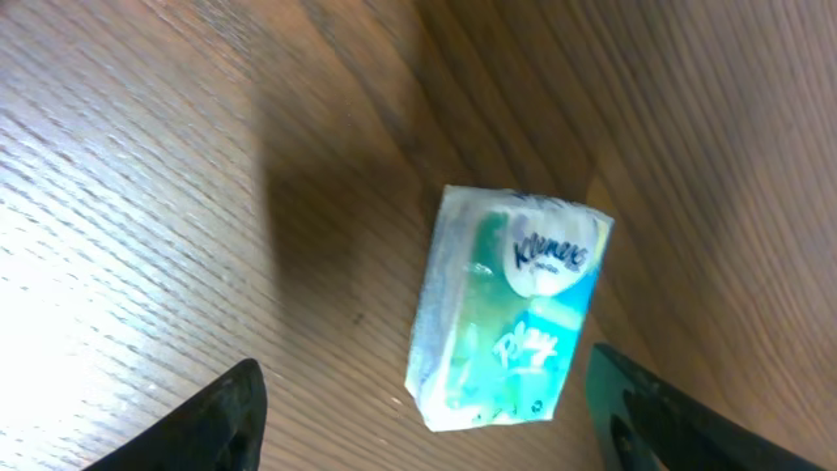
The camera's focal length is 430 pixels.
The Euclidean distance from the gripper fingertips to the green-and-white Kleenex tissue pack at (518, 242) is 4.5 cm.
